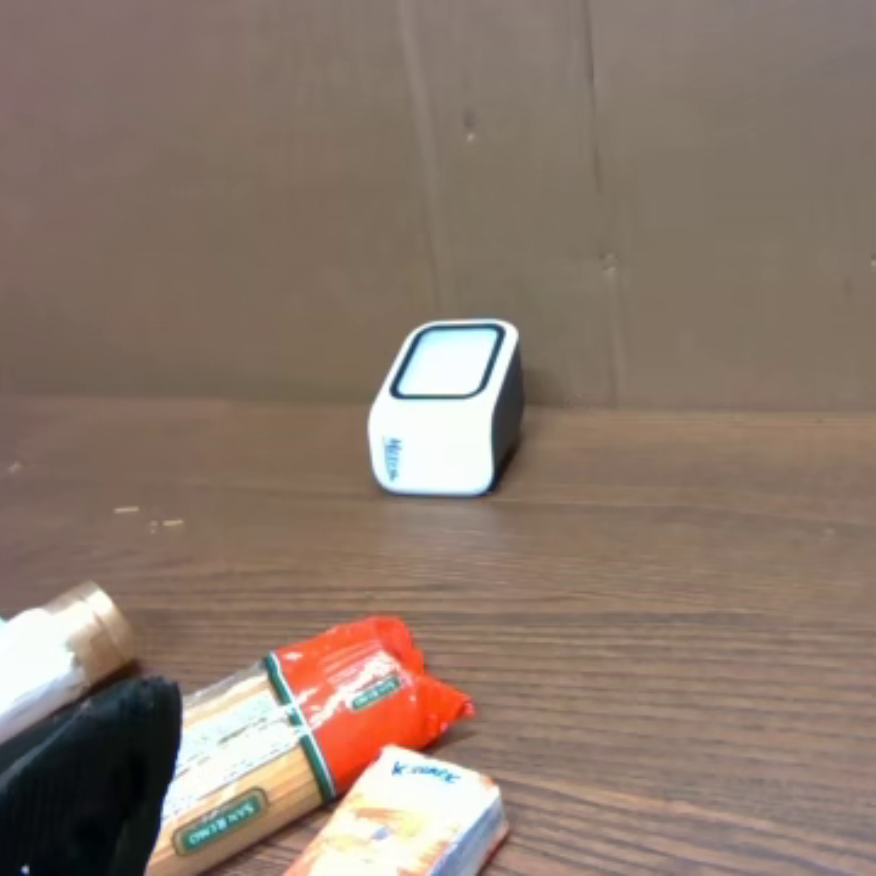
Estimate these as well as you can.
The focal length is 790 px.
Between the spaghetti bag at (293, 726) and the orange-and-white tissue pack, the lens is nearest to the orange-and-white tissue pack.
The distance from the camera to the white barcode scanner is 0.538 m.
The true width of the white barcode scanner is 0.106 m.
